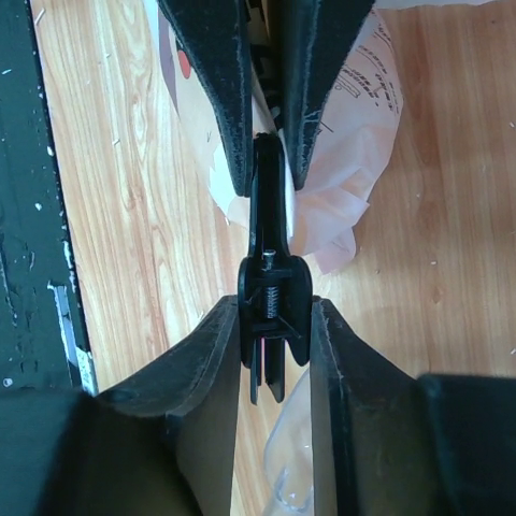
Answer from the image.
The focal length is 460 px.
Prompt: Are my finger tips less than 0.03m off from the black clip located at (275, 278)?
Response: Yes

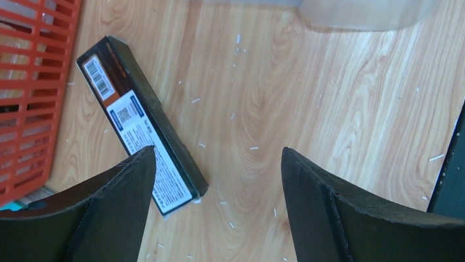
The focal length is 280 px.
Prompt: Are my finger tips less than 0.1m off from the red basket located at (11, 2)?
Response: No

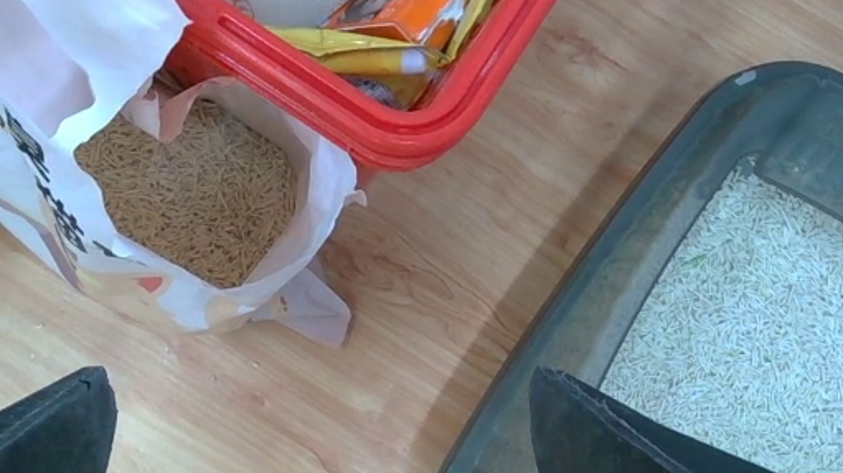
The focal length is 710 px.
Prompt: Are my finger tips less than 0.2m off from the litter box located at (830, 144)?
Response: No

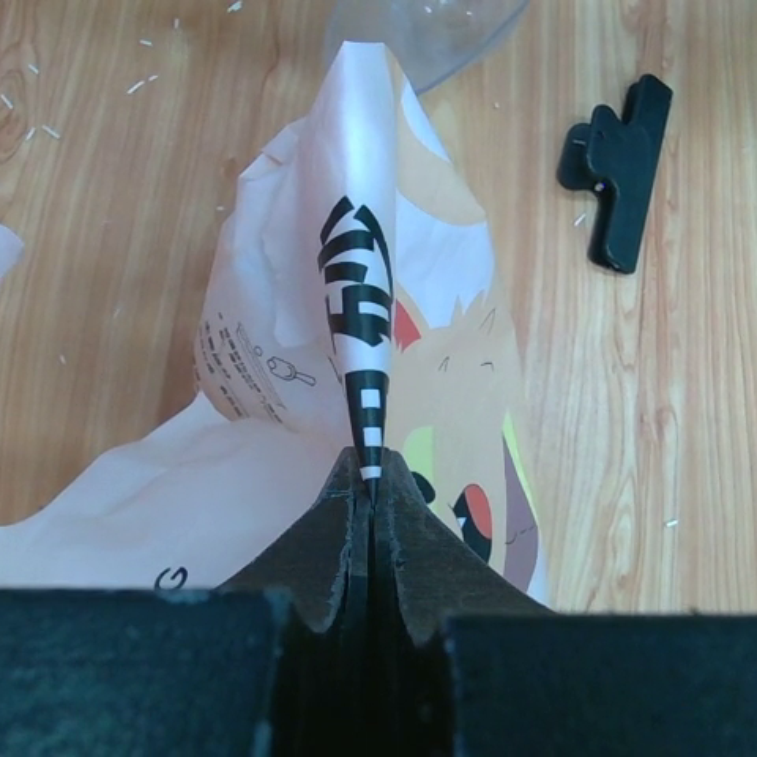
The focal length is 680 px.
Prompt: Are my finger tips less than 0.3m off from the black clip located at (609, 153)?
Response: Yes

